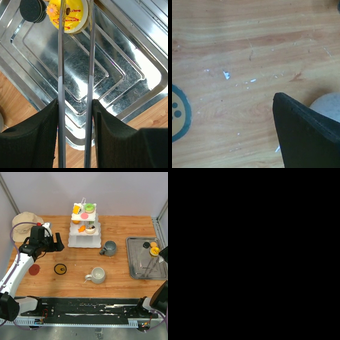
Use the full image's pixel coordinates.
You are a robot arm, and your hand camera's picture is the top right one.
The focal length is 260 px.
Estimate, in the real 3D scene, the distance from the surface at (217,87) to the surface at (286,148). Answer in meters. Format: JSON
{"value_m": 0.235}
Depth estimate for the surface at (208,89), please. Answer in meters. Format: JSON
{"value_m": 0.349}
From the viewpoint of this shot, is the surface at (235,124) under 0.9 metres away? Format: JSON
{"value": true}
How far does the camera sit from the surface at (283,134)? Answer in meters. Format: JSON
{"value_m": 0.135}
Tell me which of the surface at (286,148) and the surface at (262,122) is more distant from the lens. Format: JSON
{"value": "surface at (262,122)"}
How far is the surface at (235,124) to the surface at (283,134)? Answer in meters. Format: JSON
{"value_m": 0.245}
